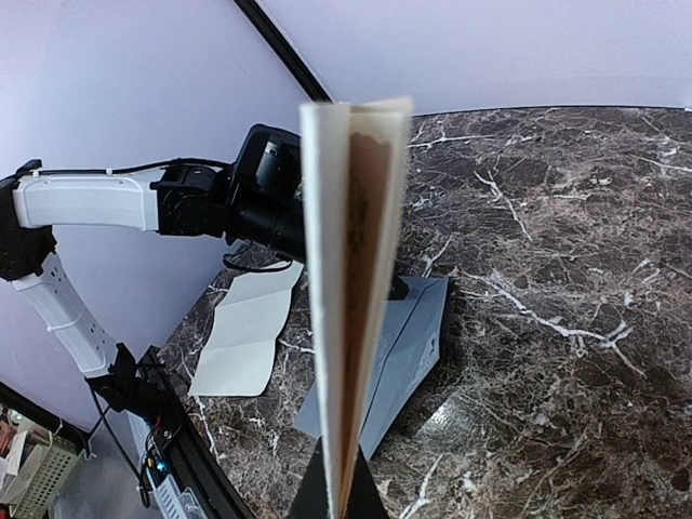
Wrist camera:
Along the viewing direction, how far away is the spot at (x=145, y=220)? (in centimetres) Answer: 34.3 centimetres or so.
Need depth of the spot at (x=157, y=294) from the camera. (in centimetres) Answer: Approximately 73.2 centimetres.
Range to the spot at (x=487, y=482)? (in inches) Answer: 9.7 inches or so.
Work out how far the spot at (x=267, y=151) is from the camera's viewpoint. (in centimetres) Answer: It's roughly 35.2 centimetres from the lens.
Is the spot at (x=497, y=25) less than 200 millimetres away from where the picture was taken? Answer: no
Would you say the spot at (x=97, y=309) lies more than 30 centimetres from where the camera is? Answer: yes
